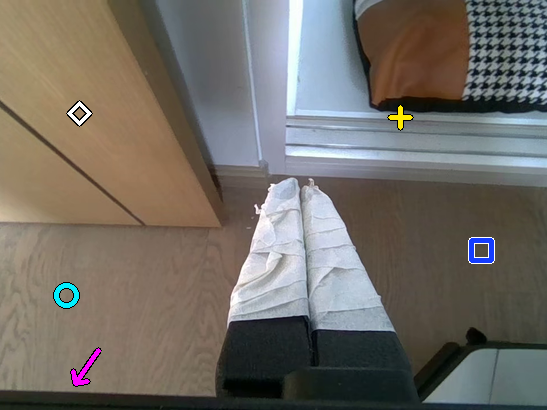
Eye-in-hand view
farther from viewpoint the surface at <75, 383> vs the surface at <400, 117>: the surface at <400, 117>
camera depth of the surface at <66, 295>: 69.9 cm
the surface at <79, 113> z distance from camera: 36.1 cm
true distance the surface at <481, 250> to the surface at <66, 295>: 81.8 cm
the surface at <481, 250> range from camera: 74.8 cm
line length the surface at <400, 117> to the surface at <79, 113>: 60.8 cm
